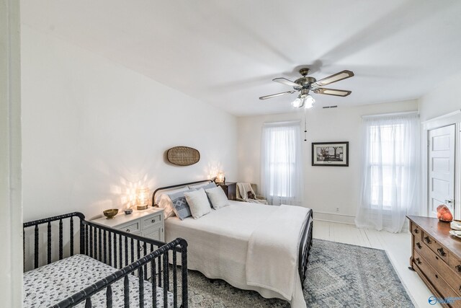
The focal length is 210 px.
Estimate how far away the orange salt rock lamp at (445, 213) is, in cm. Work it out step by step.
Opposite edges: (444, 204), (444, 222)
Actual span ≈ 21.5 cm
Span in the image = 222 - 204 = 18 px
Distance from the camera = focal length × actual span / span in the image = 210 × 21.5 / 18 = 250.8 cm
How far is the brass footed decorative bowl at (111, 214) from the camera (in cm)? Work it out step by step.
Opposite edges: (103, 214), (118, 211)
Actual span ≈ 17.6 cm
Span in the image = √((118 - 103)² + (214 - 211)²) = 15 px
Distance from the camera = focal length × actual span / span in the image = 210 × 17.6 / 15 = 246.4 cm
